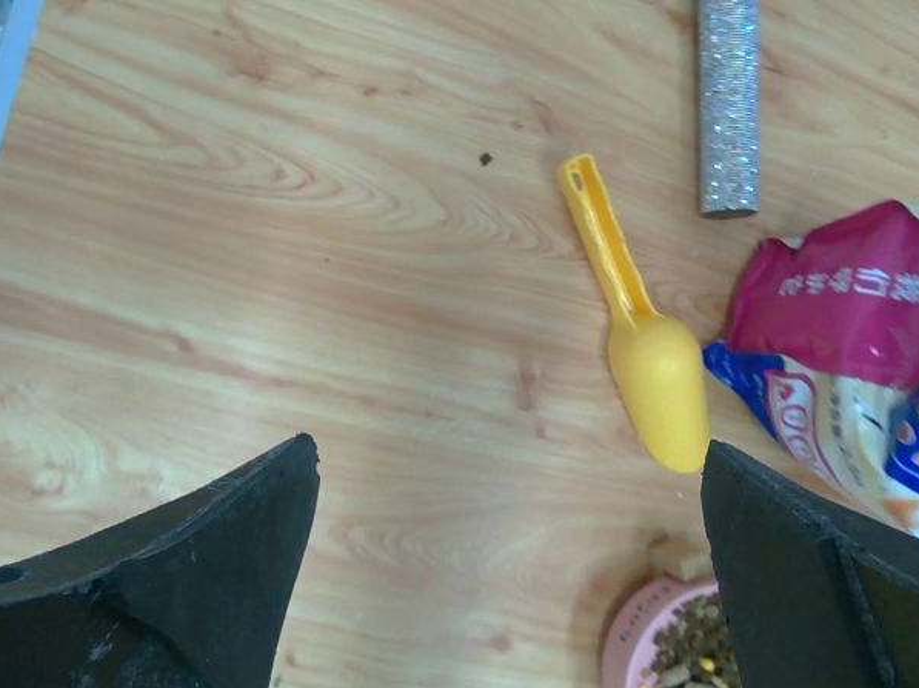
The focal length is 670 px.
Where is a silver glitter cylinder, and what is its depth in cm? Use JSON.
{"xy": [739, 150], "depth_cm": 44.9}
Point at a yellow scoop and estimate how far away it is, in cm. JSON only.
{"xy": [653, 347], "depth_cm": 42.9}
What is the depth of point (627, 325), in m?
0.44
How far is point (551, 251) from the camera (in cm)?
44.9
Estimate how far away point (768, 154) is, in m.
0.50
